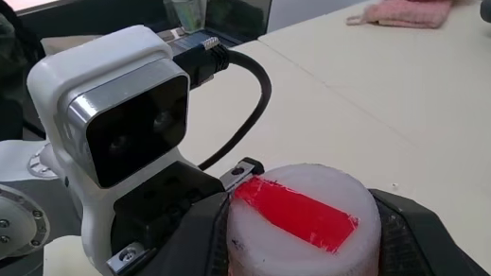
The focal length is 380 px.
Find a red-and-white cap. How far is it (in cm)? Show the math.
Location: (302, 239)
Endpoints: (230, 250), (377, 250)
Size in pixels = 377 - 230 = 147 px
True size ≈ 3.4 cm
Distance from the camera = focal length * true size / size in pixels = 380 * 3.4 / 147 = 8.8 cm
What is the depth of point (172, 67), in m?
0.13
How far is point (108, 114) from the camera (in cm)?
11.4
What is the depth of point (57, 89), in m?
0.11
